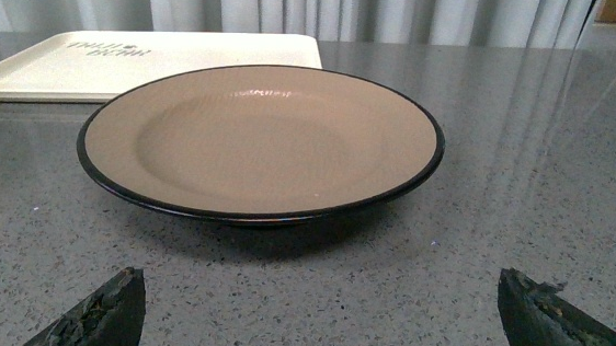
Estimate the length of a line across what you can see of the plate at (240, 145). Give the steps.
Actual size ~ 21.0 cm
Edges: (78, 145), (443, 145)
Size in pixels = 443 - 78 = 365 px
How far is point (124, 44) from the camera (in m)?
0.640
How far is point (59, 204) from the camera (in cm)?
28.9
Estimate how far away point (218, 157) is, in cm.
30.7
